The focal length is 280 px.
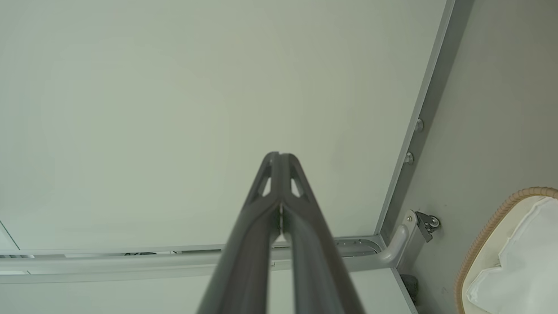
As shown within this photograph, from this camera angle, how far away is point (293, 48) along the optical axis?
598mm

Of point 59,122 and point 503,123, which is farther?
point 59,122

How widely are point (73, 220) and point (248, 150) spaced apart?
569mm

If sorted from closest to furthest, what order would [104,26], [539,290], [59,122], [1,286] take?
[539,290] < [104,26] < [59,122] < [1,286]

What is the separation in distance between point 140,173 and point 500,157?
2.747 ft

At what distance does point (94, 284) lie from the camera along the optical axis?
73.6cm

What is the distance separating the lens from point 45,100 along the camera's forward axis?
590mm

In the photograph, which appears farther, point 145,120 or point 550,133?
point 145,120

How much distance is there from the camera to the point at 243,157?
2.444 feet

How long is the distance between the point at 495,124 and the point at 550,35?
0.601 ft

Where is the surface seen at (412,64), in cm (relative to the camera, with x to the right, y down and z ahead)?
(31.5, -21.9, 64.4)

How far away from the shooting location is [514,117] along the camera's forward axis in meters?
0.517

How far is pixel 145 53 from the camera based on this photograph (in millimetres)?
570

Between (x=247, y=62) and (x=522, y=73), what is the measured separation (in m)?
0.535

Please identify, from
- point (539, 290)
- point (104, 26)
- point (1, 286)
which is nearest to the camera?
point (539, 290)

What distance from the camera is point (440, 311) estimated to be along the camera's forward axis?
2.530 ft

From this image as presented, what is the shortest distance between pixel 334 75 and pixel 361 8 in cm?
15.0

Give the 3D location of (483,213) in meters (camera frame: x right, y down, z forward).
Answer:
(0.444, 0.122, 0.608)

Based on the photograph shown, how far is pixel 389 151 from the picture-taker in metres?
0.786

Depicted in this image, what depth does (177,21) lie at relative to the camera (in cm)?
54.4

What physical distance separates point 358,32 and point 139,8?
1.515 feet

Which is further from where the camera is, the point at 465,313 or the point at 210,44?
the point at 210,44

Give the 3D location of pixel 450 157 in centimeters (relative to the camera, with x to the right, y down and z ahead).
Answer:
(43.0, 0.0, 69.9)
